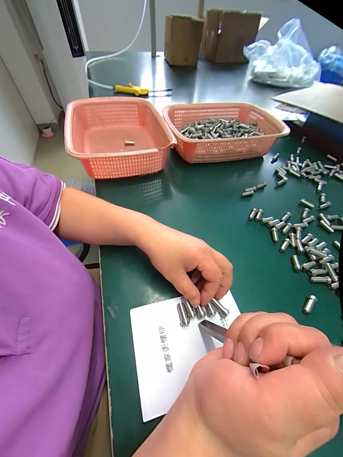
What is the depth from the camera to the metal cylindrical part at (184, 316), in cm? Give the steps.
Edges: (180, 302), (185, 326)
Actual size across the line of sight: about 3.1 cm
Size in the image = sqrt((185 - 180)^2 + (326 - 302)^2) = 25 px
Focal length: about 180 px
Depth = focal length * actual size / size in the image = 180 * 3.1 / 25 = 22.3 cm
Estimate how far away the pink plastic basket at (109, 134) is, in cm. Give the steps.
Edges: (64, 140), (176, 140)
Actual size across the line of sight: about 27.7 cm
Size in the image = 176 - 64 = 112 px
Depth = focal length * actual size / size in the image = 180 * 27.7 / 112 = 44.5 cm
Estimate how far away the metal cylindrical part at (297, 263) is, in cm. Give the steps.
Edges: (292, 255), (298, 271)
Actual size across the line of sight: about 2.8 cm
Size in the image = sqrt((298 - 292)^2 + (271 - 255)^2) = 17 px
Depth = focal length * actual size / size in the image = 180 * 2.8 / 17 = 29.6 cm
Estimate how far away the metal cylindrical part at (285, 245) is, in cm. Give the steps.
Edges: (288, 238), (281, 252)
Actual size across the line of sight: about 2.7 cm
Size in the image = sqrt((288 - 281)^2 + (252 - 238)^2) = 16 px
Depth = focal length * actual size / size in the image = 180 * 2.7 / 16 = 30.4 cm
